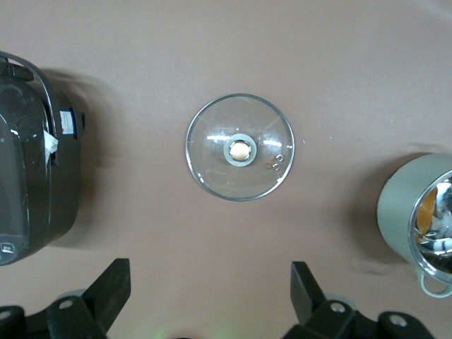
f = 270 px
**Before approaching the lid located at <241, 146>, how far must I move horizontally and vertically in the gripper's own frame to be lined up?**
3.6 centimetres to the right, 8.0 centimetres up

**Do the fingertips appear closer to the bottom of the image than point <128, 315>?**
no

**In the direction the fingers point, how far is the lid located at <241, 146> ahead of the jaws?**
40.4 centimetres

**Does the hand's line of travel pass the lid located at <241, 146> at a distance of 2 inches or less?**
no

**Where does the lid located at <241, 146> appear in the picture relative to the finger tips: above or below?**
above

